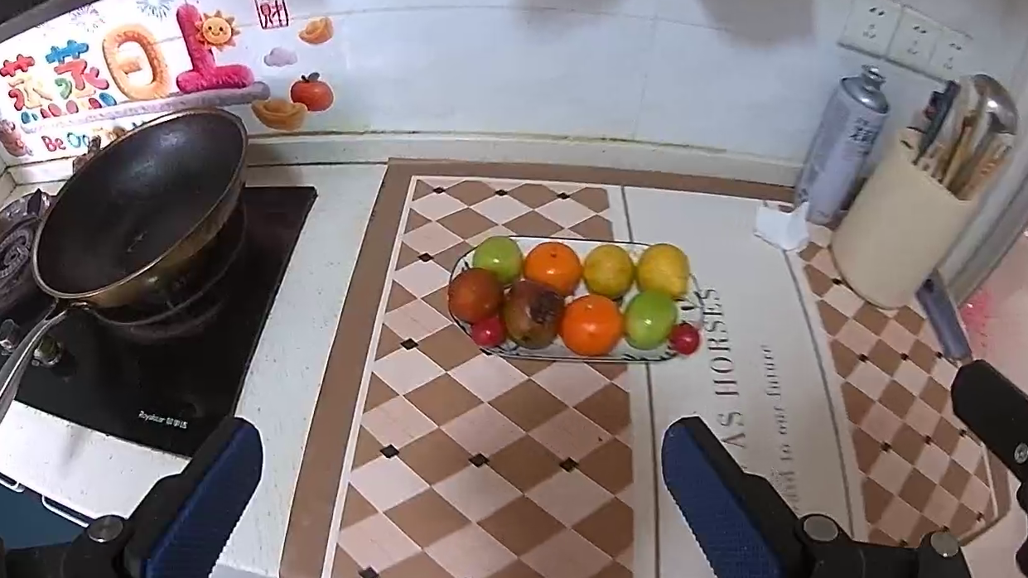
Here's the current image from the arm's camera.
Query: For a viewer looking at a mirror reflection of this photo, which item sits on the left-hand side, the wok seen at 142,209 or the fruits seen at 579,309?
Result: the fruits
Query: Turn the image a quarter turn counterclockwise. Which of the wok seen at 142,209 or the fruits seen at 579,309 would then be further right?
Result: the fruits
Query: If you crop this photo a little at a time from the top edge, which of the fruits seen at 579,309 or the wok seen at 142,209 gets cut off first?
Result: the wok
Query: Seen from the camera, in which direction would pushing the wok seen at 142,209 sideways never bring it nearer to the fruits seen at 579,309: right or left?
Result: left
Query: Which way should the plate seen at 692,301 slide to get closer to the centre of the photo, right or left?
Result: left
Query: Before grasping, the arm should get the plate seen at 692,301 into the image centre. Should the camera yaw right or left?
Result: right
